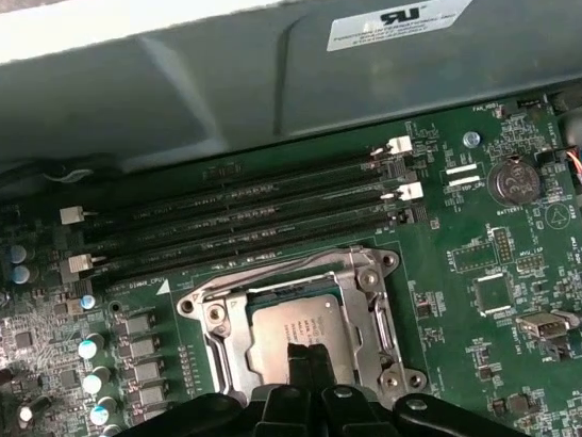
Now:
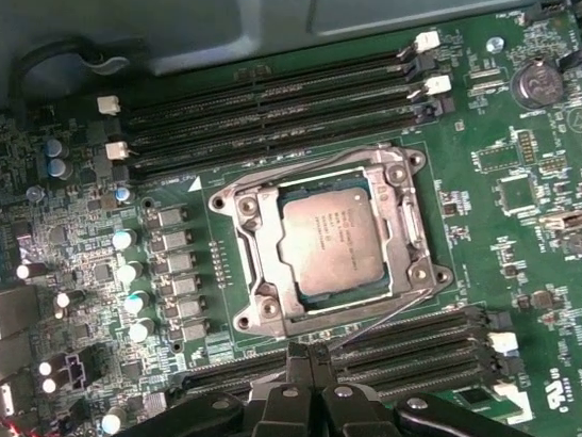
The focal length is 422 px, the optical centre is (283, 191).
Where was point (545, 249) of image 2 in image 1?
[521, 351]
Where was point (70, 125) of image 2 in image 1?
[37, 226]
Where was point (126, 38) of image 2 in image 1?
[87, 154]
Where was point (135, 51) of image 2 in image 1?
[99, 157]
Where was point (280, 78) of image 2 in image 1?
[250, 178]
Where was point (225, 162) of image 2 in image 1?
[194, 264]
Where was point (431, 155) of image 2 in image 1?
[405, 254]
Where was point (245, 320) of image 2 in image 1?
hidden
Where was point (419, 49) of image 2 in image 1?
[392, 152]
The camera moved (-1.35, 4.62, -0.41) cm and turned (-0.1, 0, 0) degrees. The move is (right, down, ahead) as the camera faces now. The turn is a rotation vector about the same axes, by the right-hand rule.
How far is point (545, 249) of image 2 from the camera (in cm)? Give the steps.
Match in image 1: (521, 351)
Lens distortion: small
Corrected for the turn = (521, 351) rotated by (0.1, 0, 0) degrees = (521, 350)
Shift in y = 350 - 249 = 101 px
Pixels from centre = 350 - 191 = 159 px
Depth = (focal length · move down - pixels from centre · move ahead) / shift = (422 · 4.62 - 159 · (-0.41)) / 101 = (1949.64 - (-65.19)) / 101 = 2014.83 / 101 = 19.9 cm
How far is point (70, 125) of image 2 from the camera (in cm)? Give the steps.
Match in image 1: (37, 226)
Lens distortion: small
Corrected for the turn = (37, 226) rotated by (0.1, 0, 0) degrees = (37, 225)
Shift in y = 225 - 125 = 100 px
Pixels from centre = 225 - 191 = 34 px
Depth = (focal length · move down - pixels from centre · move ahead) / shift = (422 · 4.62 - 34 · (-0.41)) / 100 = (1949.64 - (-13.94)) / 100 = 1963.58 / 100 = 19.6 cm
